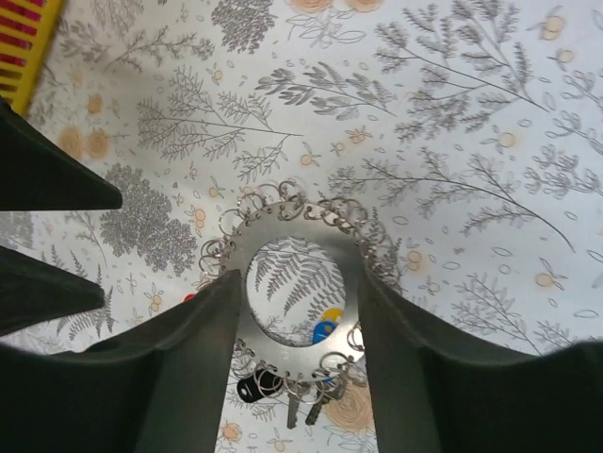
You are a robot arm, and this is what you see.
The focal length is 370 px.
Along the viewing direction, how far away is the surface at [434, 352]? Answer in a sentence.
The camera is separated from the surface at [434, 352] by 68 mm.
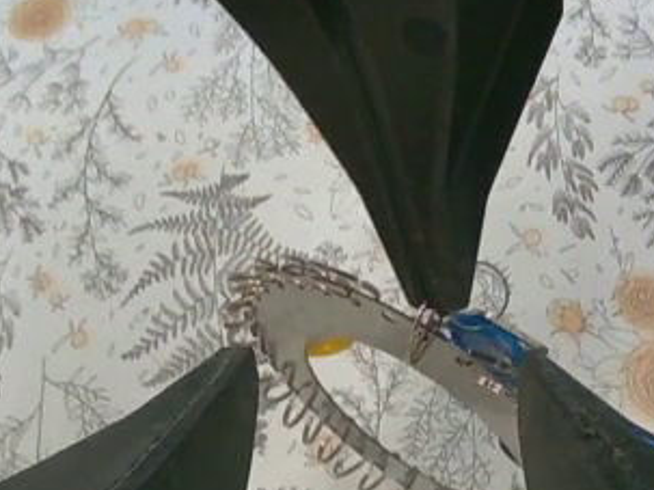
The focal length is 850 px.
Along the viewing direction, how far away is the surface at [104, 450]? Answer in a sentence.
The camera is separated from the surface at [104, 450] by 98 mm.
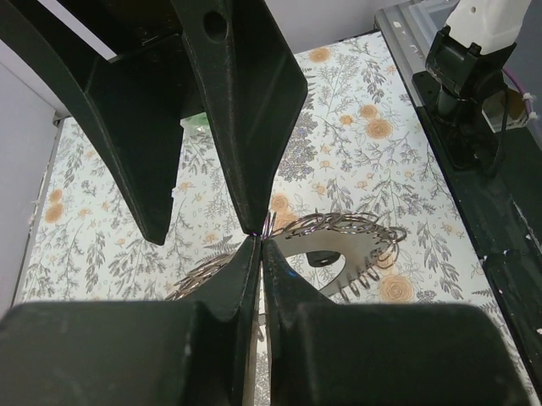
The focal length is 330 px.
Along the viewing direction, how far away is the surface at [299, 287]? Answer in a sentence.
The camera is separated from the surface at [299, 287] by 89 mm.
